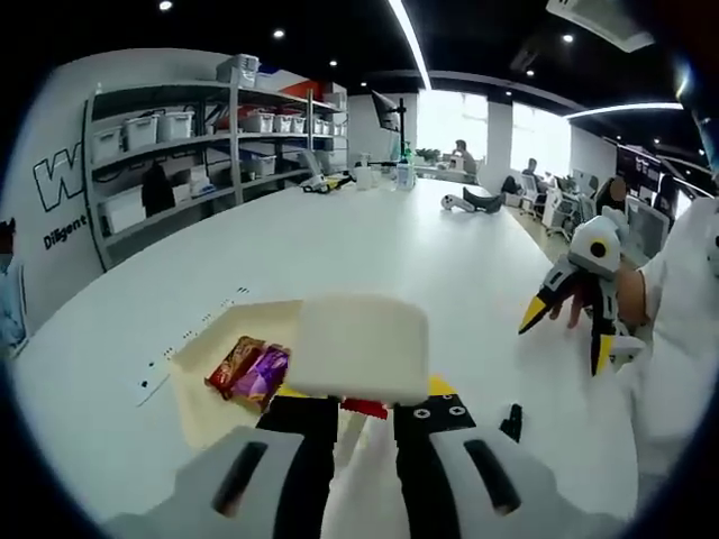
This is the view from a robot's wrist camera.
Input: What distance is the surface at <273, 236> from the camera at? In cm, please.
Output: 58.0 cm
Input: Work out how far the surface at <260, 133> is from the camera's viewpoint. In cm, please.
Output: 211.5 cm
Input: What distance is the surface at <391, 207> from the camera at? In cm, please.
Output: 82.9 cm
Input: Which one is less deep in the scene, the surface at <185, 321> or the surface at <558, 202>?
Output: the surface at <185, 321>
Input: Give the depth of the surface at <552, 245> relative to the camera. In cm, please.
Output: 259.7 cm
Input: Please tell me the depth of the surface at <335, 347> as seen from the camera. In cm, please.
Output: 7.6 cm
